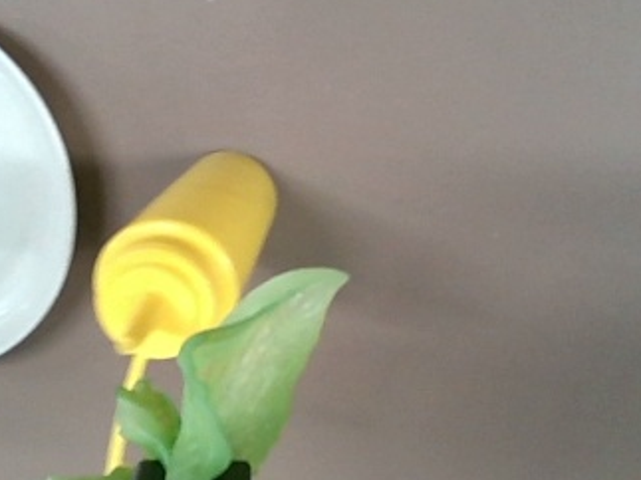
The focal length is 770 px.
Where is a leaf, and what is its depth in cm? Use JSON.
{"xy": [147, 413], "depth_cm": 16.0}
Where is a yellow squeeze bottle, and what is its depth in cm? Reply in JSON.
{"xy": [173, 270], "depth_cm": 23.9}
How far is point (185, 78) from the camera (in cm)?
36.9
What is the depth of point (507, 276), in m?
0.369
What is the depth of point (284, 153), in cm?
37.0
